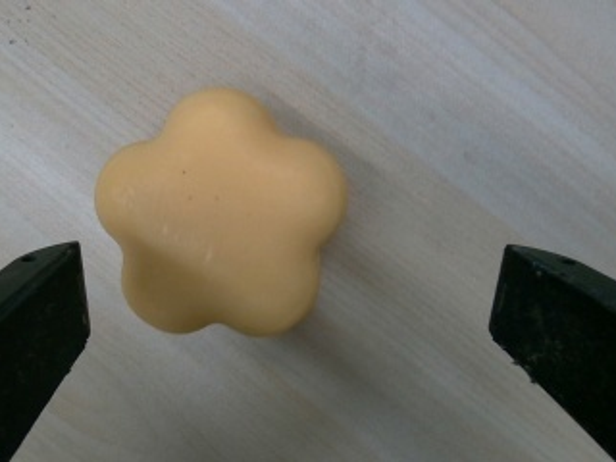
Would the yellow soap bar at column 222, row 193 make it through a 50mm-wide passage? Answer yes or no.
No
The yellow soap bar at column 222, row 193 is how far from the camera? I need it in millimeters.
97mm
